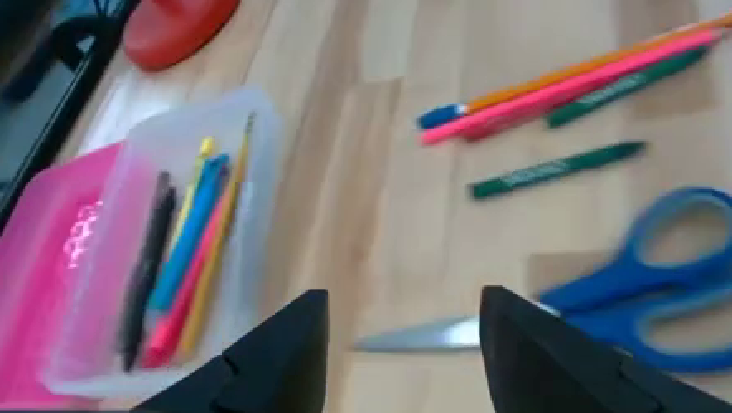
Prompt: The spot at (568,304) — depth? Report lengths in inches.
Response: Roughly 9.1 inches.

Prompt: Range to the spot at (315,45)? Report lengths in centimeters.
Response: Roughly 45.0 centimeters.

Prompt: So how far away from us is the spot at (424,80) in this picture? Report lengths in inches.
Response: Roughly 14.4 inches.

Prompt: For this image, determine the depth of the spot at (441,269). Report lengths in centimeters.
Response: Roughly 27.9 centimeters.

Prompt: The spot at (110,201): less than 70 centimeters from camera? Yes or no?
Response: Yes.

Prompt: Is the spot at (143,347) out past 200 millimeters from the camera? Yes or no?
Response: Yes.

